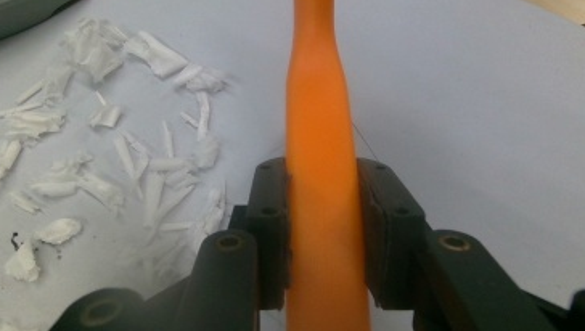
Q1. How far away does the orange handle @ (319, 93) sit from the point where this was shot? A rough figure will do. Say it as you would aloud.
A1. Nine centimetres

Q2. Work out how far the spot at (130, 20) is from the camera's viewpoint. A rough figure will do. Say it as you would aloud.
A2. Twenty-three centimetres

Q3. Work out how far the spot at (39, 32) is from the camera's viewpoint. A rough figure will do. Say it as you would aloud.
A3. Twenty-three centimetres

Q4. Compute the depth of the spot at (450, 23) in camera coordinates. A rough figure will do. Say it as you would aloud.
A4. Twenty-two centimetres

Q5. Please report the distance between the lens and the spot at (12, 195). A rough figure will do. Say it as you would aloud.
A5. Eighteen centimetres

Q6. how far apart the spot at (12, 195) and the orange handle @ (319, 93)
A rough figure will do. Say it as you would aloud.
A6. Eighteen centimetres

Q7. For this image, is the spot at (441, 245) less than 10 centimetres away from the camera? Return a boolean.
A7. True

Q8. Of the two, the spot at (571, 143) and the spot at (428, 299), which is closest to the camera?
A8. The spot at (428, 299)

